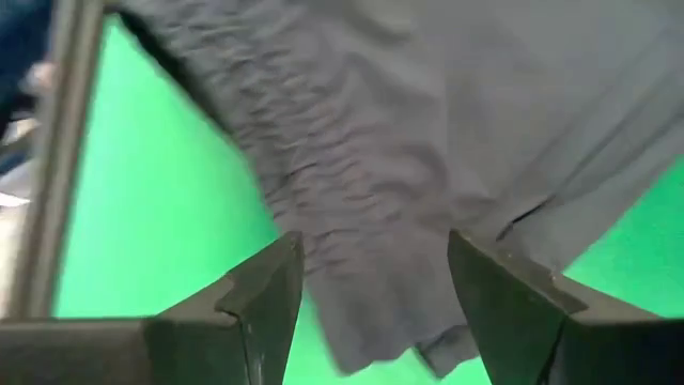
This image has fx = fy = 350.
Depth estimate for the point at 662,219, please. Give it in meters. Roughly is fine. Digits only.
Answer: 0.22
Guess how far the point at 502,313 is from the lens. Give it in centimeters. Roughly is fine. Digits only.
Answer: 8
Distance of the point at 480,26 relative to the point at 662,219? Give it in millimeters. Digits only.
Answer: 172
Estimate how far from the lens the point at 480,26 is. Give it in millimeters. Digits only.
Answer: 204
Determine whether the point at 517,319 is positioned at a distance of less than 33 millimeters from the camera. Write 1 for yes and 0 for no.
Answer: 0
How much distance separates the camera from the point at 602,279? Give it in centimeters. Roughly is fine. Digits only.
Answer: 21
